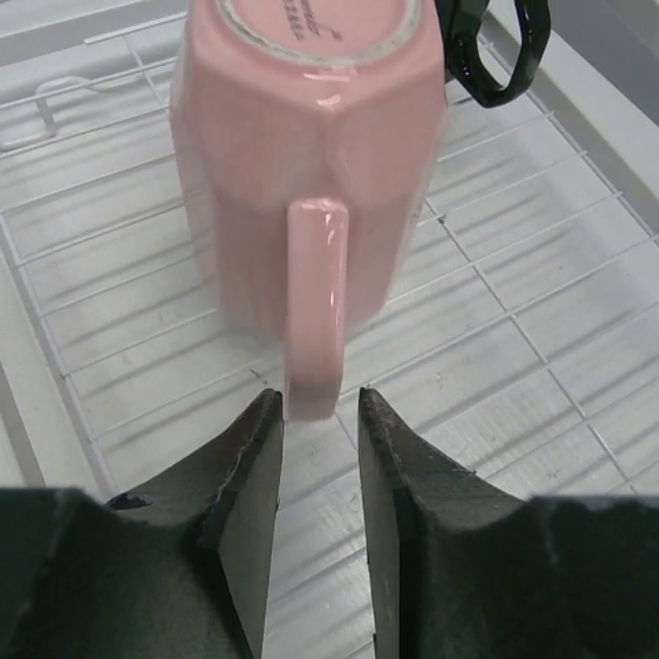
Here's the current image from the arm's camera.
<question>Is the black mug seen at (x=457, y=55) to the gripper's left or to its right?</question>
<answer>right</answer>
<question>How far forward along the tool axis does the pink mug seen at (x=309, y=102) sit relative to the gripper's fingertips?</question>
<answer>32 millimetres</answer>
<question>Are the gripper and the pink mug seen at (x=309, y=102) aligned to within 50 millimetres? Yes or no?</question>
<answer>no</answer>
<question>How far must the end effector move forward until its tips are level with the black mug seen at (x=457, y=55)?</question>
<answer>174 millimetres</answer>
